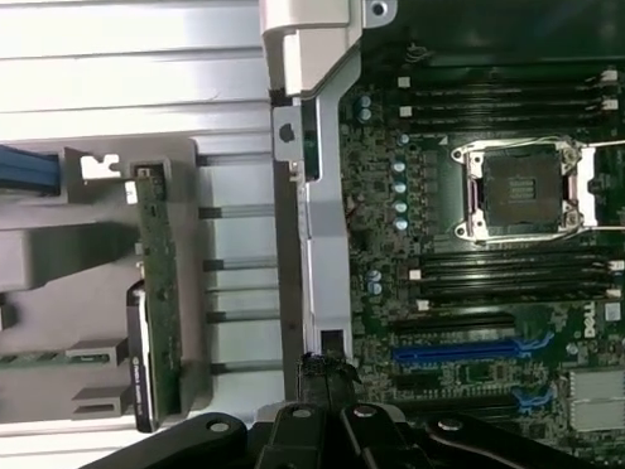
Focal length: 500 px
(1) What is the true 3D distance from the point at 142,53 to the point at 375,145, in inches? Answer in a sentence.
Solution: The point at 142,53 and the point at 375,145 sit about 7 inches from each other.
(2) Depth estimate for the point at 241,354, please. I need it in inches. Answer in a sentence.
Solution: Along the camera's viewing axis, the point at 241,354 is 15 inches out.
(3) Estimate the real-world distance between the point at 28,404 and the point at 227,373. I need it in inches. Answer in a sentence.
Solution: As the crow flies, the point at 28,404 to the point at 227,373 is 6 inches.
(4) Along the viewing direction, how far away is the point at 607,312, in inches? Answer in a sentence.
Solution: Looking through the camera, the point at 607,312 is about 15 inches away.
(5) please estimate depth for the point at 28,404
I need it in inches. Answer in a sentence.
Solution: Looking through the camera, the point at 28,404 is about 14 inches away.
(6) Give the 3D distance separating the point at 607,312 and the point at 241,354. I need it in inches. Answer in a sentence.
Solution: From the point at 607,312 to the point at 241,354 it is 11 inches.
